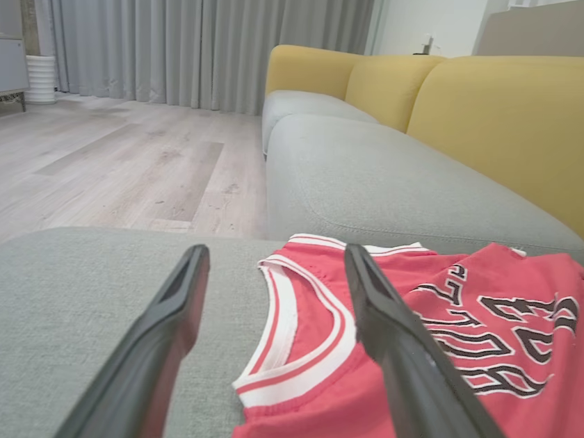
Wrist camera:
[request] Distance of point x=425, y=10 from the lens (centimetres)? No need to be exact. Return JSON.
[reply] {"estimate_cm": 220}
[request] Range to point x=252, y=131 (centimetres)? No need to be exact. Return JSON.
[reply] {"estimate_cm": 270}
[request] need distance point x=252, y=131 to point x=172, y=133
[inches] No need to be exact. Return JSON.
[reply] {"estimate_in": 26}
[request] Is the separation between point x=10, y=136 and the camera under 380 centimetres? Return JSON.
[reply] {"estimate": true}
